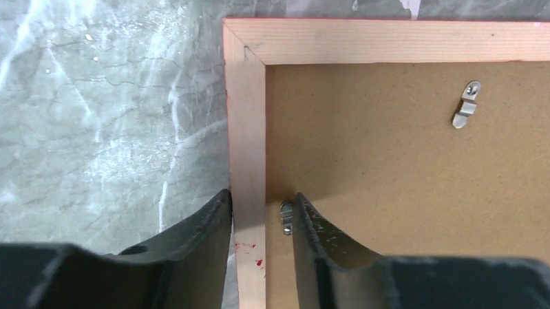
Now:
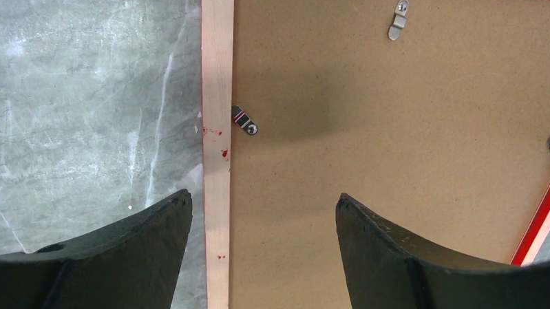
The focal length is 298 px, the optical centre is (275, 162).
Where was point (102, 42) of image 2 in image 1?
[92, 180]
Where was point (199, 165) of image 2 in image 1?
hidden
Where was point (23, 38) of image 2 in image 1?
[14, 185]
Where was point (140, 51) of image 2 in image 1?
[133, 183]
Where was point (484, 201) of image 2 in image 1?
hidden
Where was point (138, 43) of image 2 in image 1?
[128, 177]
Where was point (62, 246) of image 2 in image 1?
on the gripper
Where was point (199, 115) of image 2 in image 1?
hidden
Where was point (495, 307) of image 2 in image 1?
on the gripper
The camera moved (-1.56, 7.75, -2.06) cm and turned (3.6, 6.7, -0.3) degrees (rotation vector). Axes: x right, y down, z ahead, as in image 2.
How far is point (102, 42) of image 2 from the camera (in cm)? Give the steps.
Match in image 1: (92, 180)
Lens distortion: small
Without the rotation = (92, 180) rotated by (-3.6, -6.7, 0.3) degrees = (39, 200)
Parallax in y = 200 − 42 = 158 px
Pixels from centre = 200 − 162 = 38 px
Depth = (focal length × move down − pixels from centre × move ahead) ÷ parallax = (298 × 7.75 − 38 × (-2.06)) ÷ 158 = (2309.5 − (-78.28)) ÷ 158 = 2387.78 ÷ 158 = 15.1 cm
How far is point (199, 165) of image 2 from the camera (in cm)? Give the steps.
Match in image 1: hidden, so can't triangulate
Estimated depth ≈ 19.1 cm
